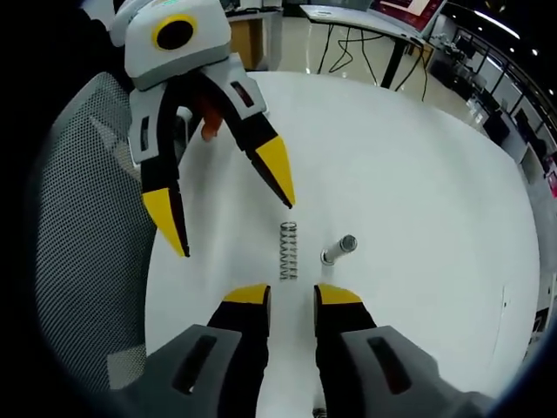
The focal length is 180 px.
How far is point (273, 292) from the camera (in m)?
0.150
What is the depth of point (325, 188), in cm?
19.5
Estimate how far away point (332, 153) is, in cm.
21.6
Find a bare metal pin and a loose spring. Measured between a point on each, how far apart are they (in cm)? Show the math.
Bare metal pin: pixel (338, 248), depth ≈ 12.0 cm
Loose spring: pixel (288, 249), depth ≈ 16.6 cm
Difference in the image plane ≈ 3.5 cm
Depth difference = 16.6 − 12.0 = 4.6 cm
Total distance = √(difference in the image plane² + depth difference²) = √(3.5² + 4.6²) = 5.8 cm
